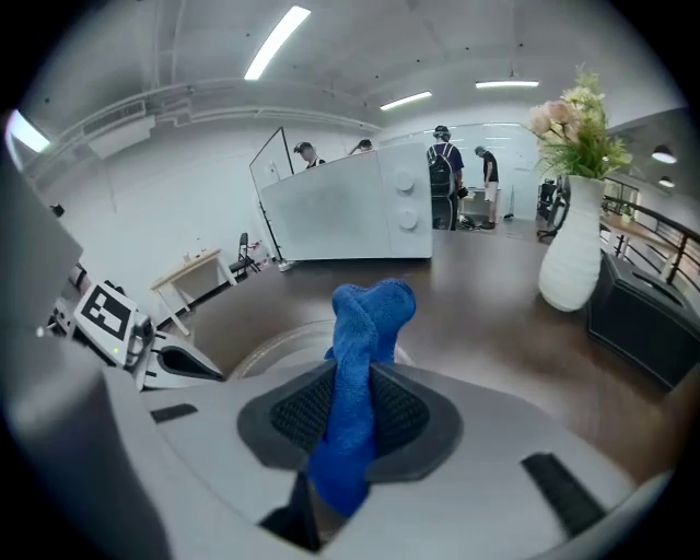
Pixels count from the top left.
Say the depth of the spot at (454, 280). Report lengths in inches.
11.6
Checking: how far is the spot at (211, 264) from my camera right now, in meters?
2.319
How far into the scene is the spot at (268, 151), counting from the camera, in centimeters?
146.7
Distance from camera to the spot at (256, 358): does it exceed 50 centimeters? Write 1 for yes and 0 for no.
0
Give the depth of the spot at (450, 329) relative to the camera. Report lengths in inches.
8.0
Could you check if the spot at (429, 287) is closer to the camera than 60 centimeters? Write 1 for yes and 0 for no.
1
